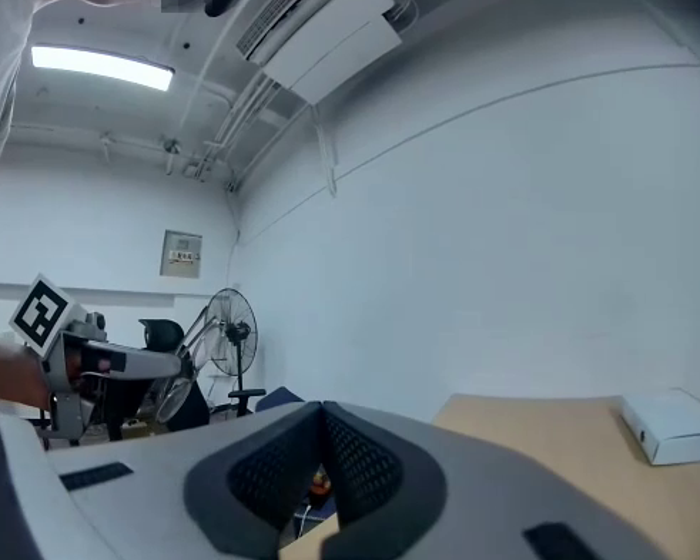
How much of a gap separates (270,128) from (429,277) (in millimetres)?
2279

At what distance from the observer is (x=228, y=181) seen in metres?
2.546

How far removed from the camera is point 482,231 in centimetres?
87.5

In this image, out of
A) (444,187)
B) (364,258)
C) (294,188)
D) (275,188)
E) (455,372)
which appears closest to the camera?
(455,372)

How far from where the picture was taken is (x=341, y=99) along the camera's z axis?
1.612m

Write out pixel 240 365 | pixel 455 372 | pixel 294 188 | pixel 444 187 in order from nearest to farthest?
pixel 455 372
pixel 444 187
pixel 240 365
pixel 294 188

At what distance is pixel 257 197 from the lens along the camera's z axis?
7.632 feet

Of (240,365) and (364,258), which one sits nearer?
(364,258)

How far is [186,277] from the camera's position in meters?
2.059

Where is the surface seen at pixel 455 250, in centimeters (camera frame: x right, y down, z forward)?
(47.9, -13.9, 94.5)

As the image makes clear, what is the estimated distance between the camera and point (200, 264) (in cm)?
220.6

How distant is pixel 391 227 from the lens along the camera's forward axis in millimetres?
1175

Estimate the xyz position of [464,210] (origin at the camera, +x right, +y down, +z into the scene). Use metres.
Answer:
(0.526, -0.324, 0.934)

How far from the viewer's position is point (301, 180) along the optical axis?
1.769 m

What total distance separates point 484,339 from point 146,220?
123.18 inches

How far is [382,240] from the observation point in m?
1.198

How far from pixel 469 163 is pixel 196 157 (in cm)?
268.9

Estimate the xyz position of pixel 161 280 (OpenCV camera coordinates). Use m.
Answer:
(-2.041, -0.037, 1.851)

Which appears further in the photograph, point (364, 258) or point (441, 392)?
point (364, 258)

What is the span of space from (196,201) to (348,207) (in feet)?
7.083

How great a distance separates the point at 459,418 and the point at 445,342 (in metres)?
0.355

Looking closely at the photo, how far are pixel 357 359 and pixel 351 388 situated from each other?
18.9 centimetres

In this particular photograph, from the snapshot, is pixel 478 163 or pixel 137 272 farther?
pixel 137 272
